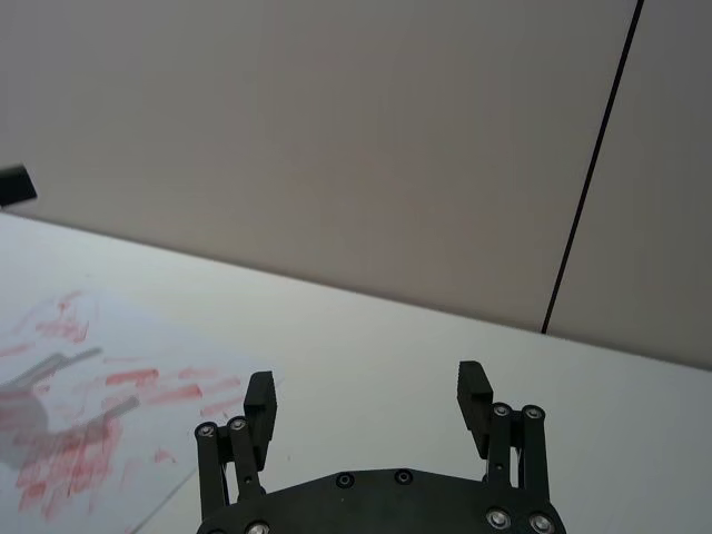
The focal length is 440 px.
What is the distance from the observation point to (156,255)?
563 millimetres

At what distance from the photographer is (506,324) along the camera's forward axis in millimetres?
485

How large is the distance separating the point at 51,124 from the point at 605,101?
0.64m

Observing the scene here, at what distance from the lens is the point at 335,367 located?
40.3 cm

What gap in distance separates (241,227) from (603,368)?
16.72 inches

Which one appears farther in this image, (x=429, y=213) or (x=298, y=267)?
(x=298, y=267)

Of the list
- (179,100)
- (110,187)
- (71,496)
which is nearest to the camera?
(71,496)

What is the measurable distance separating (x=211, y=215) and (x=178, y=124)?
0.368 feet

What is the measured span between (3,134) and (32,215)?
0.11m

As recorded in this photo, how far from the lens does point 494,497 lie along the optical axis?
10.5 cm

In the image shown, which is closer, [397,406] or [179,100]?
[397,406]

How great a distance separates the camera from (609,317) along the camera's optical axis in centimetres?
44.9

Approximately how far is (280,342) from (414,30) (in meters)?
0.32

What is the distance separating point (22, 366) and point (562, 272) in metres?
0.52

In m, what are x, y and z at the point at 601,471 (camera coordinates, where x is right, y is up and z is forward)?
(0.181, -0.152, 0.322)

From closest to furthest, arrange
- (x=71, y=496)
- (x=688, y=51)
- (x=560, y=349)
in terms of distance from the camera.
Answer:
(x=71, y=496) < (x=688, y=51) < (x=560, y=349)

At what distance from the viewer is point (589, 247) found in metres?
0.43

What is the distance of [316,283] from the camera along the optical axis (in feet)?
1.76

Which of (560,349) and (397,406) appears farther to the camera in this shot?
(560,349)

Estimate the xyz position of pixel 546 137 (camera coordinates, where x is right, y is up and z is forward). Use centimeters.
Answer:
(17.4, 12.0, 40.1)

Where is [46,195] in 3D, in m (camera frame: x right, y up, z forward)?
(-0.441, 0.102, 0.612)

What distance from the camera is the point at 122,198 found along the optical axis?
57.5 cm

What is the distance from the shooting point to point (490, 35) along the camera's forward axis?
1.254 feet
